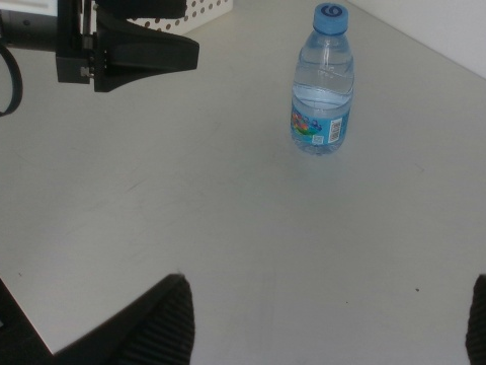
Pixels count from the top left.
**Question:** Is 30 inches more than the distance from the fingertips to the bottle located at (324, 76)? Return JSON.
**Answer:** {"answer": true}

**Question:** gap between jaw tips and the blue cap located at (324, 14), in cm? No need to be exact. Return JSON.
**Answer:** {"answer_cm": 35}

